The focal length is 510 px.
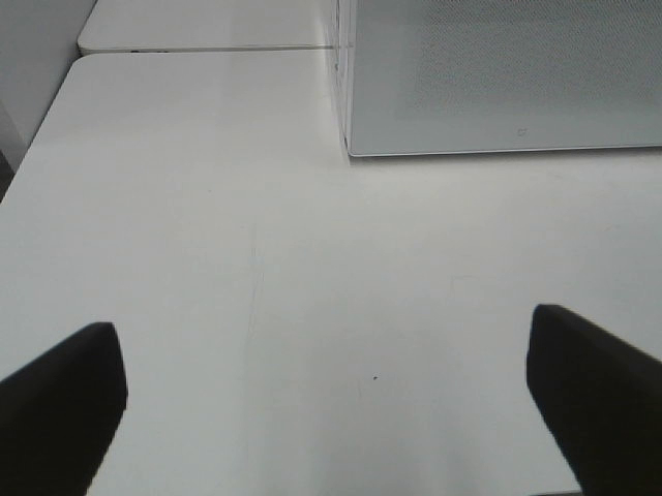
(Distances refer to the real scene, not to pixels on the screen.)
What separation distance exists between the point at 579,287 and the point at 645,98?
0.680 feet

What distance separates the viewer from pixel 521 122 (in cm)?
51.0

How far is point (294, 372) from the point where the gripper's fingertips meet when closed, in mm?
283

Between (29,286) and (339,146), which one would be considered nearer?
(29,286)

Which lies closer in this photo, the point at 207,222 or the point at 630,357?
the point at 630,357

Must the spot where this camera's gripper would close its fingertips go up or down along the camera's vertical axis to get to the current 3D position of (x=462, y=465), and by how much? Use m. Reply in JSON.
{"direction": "down", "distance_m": 0.131}

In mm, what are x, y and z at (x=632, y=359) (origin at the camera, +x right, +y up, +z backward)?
(54, -24, -92)

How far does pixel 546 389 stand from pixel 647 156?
1.742 feet

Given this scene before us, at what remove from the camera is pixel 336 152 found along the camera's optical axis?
21.82 inches

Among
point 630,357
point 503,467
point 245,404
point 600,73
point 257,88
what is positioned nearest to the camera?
point 630,357

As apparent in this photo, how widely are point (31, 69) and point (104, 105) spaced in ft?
0.267

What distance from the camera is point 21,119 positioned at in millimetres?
551

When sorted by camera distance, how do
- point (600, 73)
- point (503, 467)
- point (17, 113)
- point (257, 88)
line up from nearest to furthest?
1. point (503, 467)
2. point (600, 73)
3. point (17, 113)
4. point (257, 88)

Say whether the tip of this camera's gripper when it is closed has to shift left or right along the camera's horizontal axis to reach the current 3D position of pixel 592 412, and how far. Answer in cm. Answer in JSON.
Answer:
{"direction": "right", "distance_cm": 5.0}

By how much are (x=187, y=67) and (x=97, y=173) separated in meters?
0.203

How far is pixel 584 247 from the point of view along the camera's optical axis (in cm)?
46.8

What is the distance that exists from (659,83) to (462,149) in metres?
0.186

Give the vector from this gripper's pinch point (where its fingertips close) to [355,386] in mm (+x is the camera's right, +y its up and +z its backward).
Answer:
(20, -89, -263)

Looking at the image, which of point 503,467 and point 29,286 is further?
point 29,286

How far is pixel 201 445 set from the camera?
357mm

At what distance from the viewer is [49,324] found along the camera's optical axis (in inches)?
16.50

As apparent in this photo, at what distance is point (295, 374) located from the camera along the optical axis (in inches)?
15.37

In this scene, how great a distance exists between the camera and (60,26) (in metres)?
0.644

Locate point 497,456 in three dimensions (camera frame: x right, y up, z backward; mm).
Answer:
(115, -158, -352)

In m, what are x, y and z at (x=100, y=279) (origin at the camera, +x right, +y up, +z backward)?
(-0.199, -0.047, -0.448)

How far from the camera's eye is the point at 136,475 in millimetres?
345

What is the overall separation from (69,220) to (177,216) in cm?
10.1
